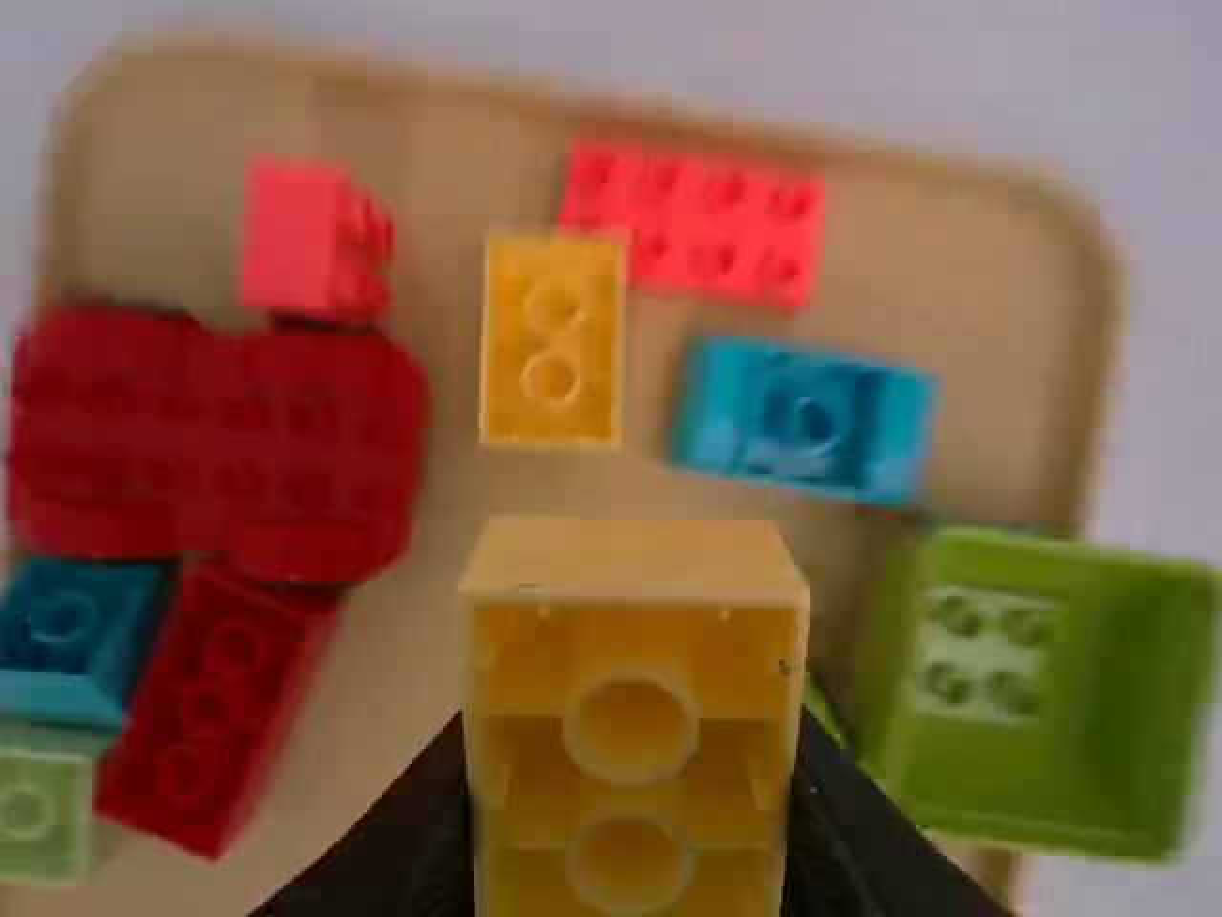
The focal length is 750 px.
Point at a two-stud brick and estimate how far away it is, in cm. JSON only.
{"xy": [554, 344], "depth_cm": 17.3}
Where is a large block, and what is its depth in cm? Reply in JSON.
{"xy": [634, 568], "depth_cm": 7.5}
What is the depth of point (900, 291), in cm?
19.4
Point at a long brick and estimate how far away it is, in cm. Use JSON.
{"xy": [697, 220], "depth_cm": 18.4}
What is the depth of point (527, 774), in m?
0.074
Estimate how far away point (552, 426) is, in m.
0.173
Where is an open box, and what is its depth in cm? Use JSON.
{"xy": [1041, 688], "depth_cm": 17.5}
